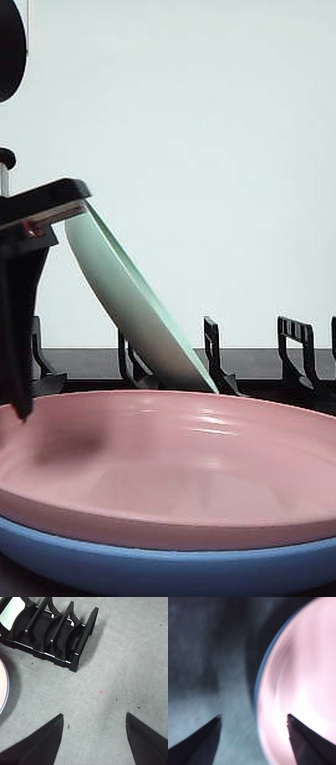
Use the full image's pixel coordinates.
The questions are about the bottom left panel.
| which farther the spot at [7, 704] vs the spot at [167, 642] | The spot at [167, 642] |
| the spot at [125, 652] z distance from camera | 384 millimetres |
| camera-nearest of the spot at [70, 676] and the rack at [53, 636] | The rack at [53, 636] |
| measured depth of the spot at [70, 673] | 350 millimetres |
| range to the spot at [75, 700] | 331 millimetres |
